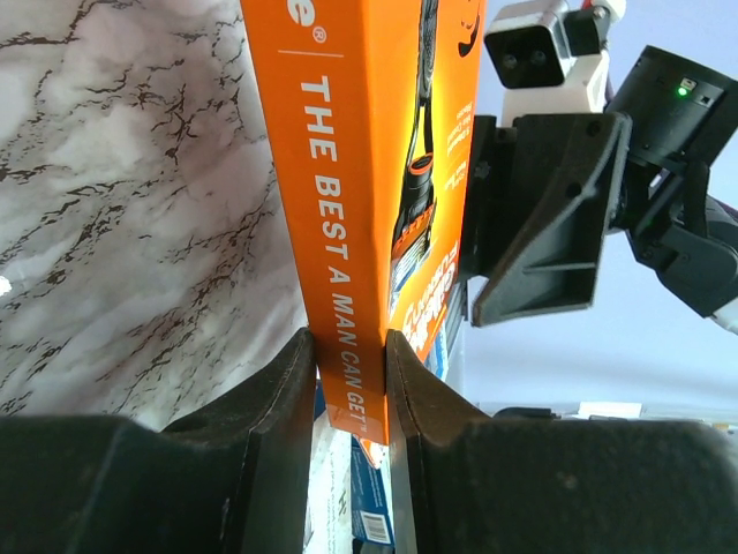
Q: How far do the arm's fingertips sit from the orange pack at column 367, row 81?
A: 8.7 cm
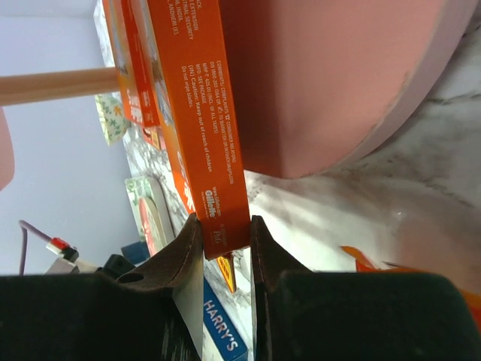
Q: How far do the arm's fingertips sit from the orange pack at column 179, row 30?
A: 8.8 cm
